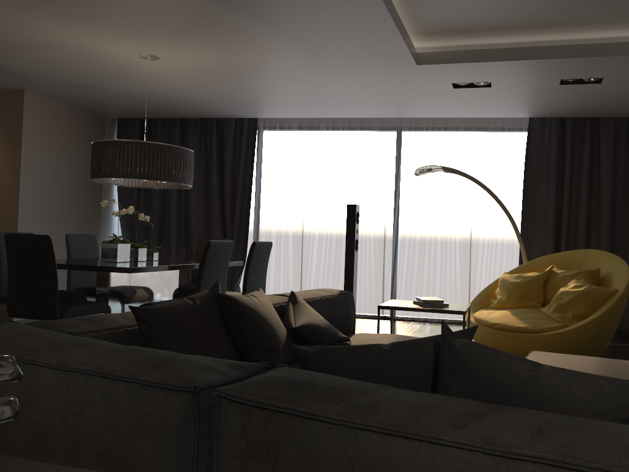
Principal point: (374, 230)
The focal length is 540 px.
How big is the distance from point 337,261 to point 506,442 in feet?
20.3

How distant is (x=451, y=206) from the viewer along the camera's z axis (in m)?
6.89

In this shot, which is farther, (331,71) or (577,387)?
(331,71)

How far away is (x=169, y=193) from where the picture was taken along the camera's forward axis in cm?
715

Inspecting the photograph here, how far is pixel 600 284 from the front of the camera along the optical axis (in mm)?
4642

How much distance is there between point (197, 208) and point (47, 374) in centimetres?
609

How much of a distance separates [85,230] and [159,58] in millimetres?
3221

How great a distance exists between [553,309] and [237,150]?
464cm

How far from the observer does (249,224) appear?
730cm

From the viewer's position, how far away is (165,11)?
144 inches

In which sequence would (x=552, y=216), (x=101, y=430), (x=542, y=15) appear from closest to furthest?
(x=101, y=430) < (x=542, y=15) < (x=552, y=216)

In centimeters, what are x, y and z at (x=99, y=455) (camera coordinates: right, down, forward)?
(-62, 50, 121)

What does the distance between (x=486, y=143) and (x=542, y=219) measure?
1.23m

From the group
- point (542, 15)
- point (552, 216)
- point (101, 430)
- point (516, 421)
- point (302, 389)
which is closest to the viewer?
point (516, 421)

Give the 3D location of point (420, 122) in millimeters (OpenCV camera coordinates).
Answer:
(598, -1383, 6924)

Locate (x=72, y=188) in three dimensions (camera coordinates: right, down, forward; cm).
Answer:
(-369, -51, 660)

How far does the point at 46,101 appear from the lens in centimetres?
616

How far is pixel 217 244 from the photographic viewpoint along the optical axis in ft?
12.9

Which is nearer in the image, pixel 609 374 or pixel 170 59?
pixel 609 374

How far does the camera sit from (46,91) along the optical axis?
5.89 m

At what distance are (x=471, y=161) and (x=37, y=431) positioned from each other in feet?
19.8

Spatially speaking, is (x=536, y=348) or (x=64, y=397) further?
(x=536, y=348)

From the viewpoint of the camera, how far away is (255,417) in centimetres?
109
